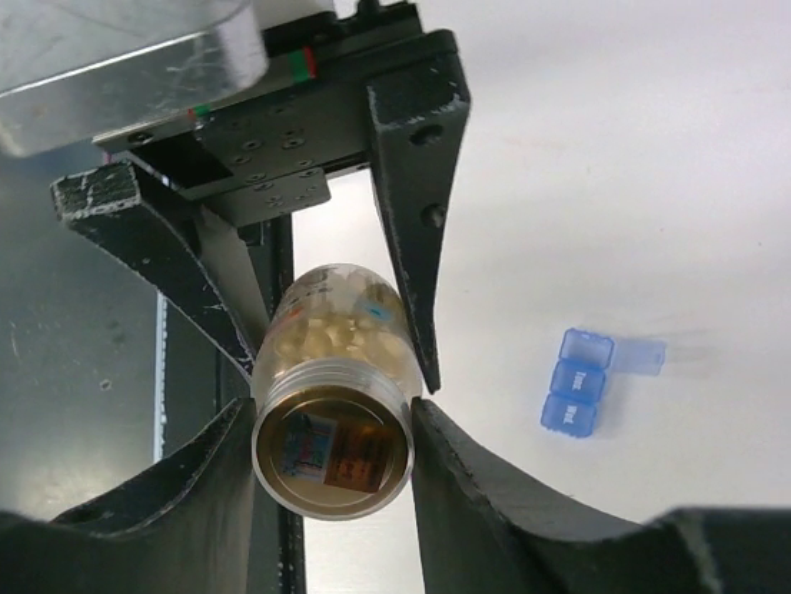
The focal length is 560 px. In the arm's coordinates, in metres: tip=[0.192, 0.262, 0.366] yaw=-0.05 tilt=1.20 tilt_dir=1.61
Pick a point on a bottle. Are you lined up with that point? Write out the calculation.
Bottle: pixel (338, 375)
Going straight down, the gripper lands at: (335, 410)
Gap right in the picture ≈ 0.005 m
Gap up in the picture ≈ 0.005 m
Picture right, in the arm's axes = (cos(yaw), sin(yaw)) = (cos(-0.05), sin(-0.05)) = (0.999, -0.050)
Picture up, in the arm's axes = (-sin(yaw), cos(yaw)) = (0.050, 0.999)
Move = gap right × picture right + gap up × picture up = 0.005 × (0.999, -0.050) + 0.005 × (0.050, 0.999) = (0.005, 0.005) m
New position = tip + move = (0.192, 0.262) + (0.005, 0.005) = (0.197, 0.267) m
Length of the move = √(0.005² + 0.005²) = 0.007 m
Lined up (within 0.02 m)? 0.007 < 0.02, so yes
